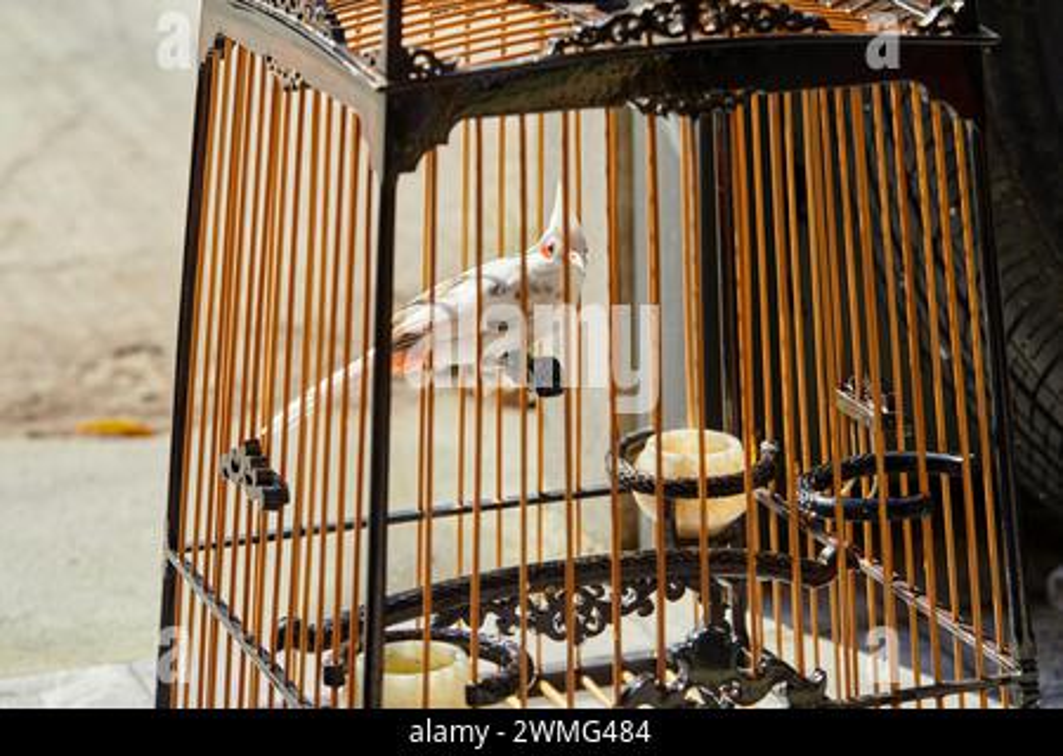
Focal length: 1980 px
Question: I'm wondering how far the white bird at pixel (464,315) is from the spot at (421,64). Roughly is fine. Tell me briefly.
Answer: Approximately 19 cm.

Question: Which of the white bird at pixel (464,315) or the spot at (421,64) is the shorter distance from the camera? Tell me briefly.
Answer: Should be the spot at (421,64).

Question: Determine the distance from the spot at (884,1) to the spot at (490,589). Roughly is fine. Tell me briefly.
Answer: Somewhere around 35 cm.

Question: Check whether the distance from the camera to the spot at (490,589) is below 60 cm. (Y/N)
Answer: N

